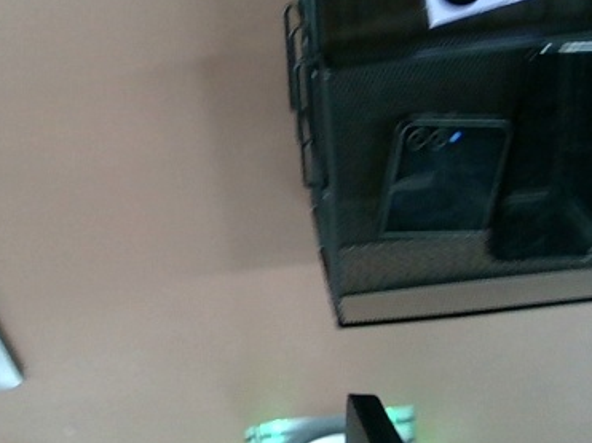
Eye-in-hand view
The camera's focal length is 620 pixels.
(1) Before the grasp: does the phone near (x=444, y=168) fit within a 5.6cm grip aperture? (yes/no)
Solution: No.
